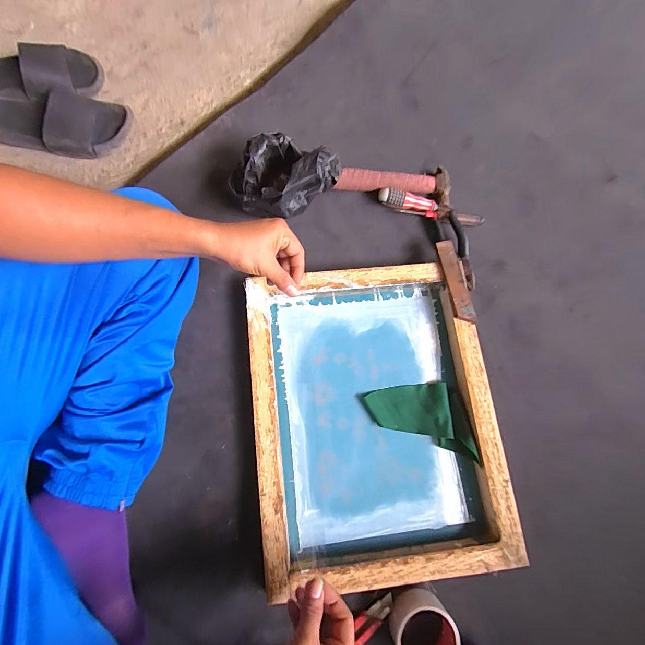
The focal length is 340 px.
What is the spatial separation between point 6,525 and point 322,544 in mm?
390

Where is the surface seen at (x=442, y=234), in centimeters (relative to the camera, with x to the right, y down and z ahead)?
(22.2, -16.4, 62.2)

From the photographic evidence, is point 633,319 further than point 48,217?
Yes

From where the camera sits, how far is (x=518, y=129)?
0.667m

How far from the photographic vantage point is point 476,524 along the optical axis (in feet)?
1.692

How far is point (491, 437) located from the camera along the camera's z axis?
1.708 feet

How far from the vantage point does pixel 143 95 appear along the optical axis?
0.696 metres

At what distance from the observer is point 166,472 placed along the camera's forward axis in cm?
51.6

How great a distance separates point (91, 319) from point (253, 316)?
0.220 m

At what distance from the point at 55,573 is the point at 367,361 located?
48.9 cm

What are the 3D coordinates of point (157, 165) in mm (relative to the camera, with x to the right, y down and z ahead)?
(-309, -295, 630)

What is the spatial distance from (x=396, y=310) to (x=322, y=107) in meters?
0.445

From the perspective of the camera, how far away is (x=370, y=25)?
70.5cm

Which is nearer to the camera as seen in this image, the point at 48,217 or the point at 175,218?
the point at 48,217

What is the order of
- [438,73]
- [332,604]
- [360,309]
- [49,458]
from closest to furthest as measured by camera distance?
1. [332,604]
2. [49,458]
3. [360,309]
4. [438,73]

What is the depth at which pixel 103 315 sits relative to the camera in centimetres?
44.1

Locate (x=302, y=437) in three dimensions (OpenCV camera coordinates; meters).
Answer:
(-0.032, 0.186, 0.544)

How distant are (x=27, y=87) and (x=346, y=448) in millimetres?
876

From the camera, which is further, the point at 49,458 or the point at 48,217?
the point at 49,458

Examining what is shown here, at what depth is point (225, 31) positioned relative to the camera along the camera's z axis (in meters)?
0.760

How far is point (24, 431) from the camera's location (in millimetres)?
402

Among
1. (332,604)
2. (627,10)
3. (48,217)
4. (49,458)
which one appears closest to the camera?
(48,217)

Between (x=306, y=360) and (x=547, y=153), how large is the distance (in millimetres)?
625
